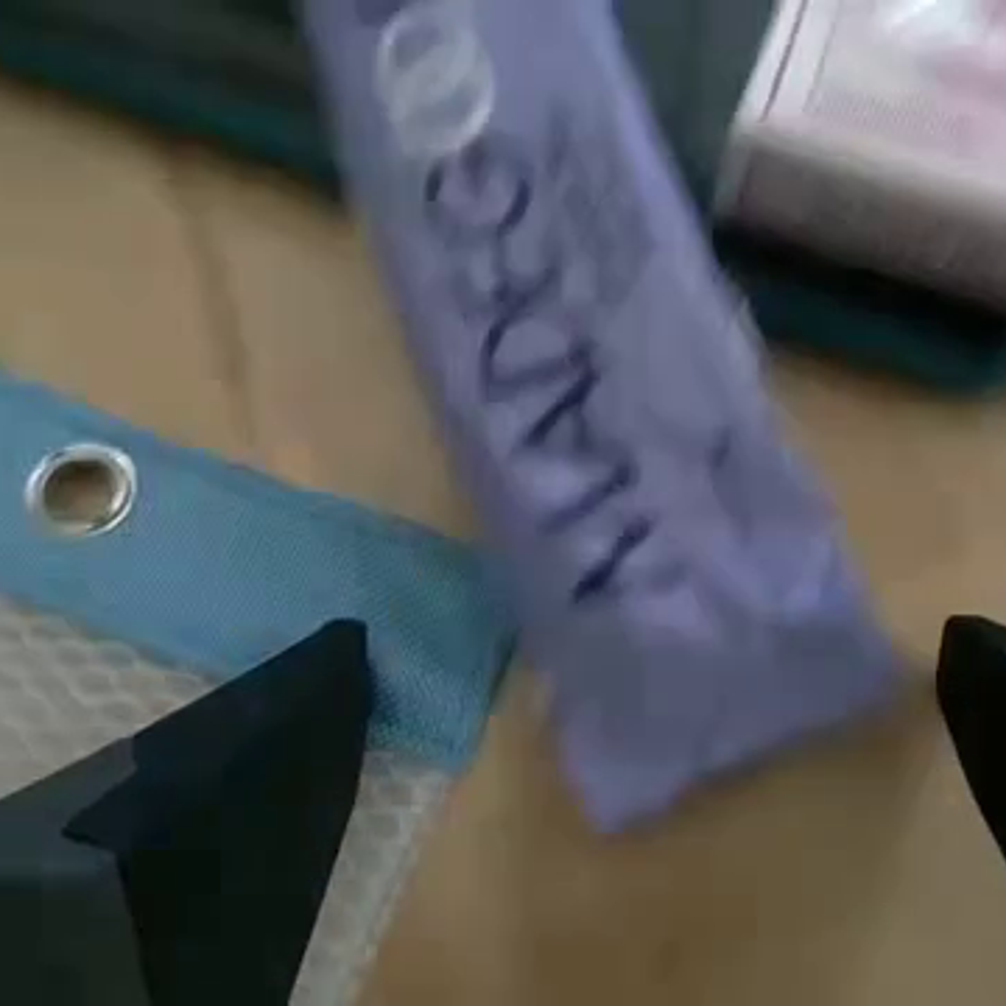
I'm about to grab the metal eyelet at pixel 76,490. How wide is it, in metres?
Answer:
0.013 m
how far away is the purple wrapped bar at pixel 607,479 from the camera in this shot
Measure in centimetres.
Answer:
9.0 cm
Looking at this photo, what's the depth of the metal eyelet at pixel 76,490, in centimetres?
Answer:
11.1 cm
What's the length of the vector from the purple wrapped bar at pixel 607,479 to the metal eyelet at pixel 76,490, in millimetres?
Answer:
68 mm
